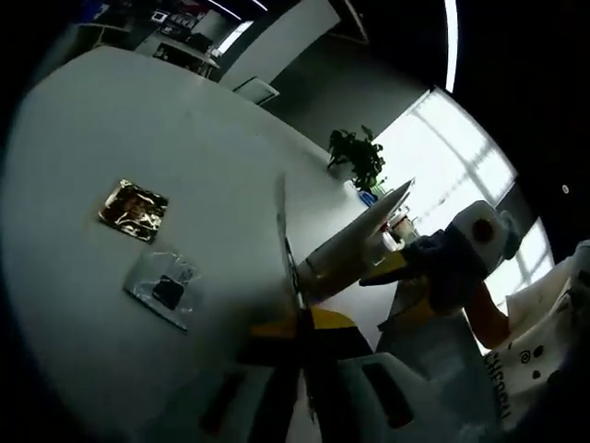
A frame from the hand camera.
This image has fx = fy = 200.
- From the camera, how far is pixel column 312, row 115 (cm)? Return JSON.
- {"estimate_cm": 267.3}
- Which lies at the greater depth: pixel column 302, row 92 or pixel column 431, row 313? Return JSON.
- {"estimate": "pixel column 302, row 92"}
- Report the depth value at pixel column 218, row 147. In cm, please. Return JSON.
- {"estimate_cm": 33.2}
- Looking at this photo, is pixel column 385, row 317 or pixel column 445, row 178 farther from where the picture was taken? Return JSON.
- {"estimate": "pixel column 445, row 178"}
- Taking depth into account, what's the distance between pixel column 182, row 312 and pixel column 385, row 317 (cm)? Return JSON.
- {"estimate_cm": 39.2}
